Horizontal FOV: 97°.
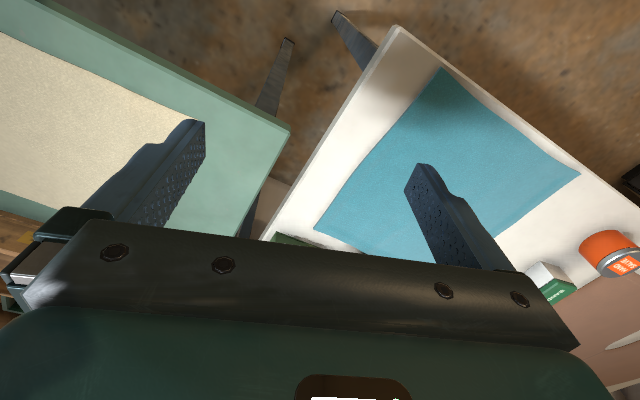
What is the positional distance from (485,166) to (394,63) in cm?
17.7

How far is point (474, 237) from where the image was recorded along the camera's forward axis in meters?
0.108

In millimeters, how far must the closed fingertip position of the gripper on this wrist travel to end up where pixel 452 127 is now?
234

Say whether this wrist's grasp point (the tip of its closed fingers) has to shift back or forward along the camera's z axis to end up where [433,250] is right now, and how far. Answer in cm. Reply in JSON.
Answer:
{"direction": "back", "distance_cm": 2.5}

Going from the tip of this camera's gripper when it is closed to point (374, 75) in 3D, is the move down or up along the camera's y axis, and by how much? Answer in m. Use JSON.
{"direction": "up", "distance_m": 0.104}

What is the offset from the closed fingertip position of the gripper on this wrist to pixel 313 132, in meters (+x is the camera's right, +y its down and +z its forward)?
(-0.021, -0.236, 0.924)

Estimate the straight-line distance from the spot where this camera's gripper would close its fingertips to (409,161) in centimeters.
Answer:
22.4

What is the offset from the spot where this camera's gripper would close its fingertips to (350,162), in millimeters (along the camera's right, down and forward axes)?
(41, -24, 195)

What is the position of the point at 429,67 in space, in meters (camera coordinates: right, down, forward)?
(0.110, -0.133, 0.282)

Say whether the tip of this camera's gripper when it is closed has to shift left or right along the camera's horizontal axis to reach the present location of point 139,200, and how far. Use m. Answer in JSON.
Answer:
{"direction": "left", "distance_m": 0.052}

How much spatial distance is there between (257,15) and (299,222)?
749mm

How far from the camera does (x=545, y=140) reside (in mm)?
336

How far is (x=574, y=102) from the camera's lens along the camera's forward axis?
1036 mm

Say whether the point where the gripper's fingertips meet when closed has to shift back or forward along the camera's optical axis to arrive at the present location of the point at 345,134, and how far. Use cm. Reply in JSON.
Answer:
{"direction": "forward", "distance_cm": 17.2}

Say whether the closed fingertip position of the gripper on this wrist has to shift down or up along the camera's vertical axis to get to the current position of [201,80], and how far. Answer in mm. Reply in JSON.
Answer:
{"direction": "up", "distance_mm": 101}

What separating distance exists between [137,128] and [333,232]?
27.0 cm

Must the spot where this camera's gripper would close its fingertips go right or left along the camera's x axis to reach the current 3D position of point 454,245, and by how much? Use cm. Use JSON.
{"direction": "right", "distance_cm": 5.7}

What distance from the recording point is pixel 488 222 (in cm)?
40.9

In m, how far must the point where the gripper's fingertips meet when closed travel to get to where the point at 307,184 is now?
0.213

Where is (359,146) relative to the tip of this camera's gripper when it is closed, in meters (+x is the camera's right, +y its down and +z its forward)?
(0.050, -0.041, 0.182)
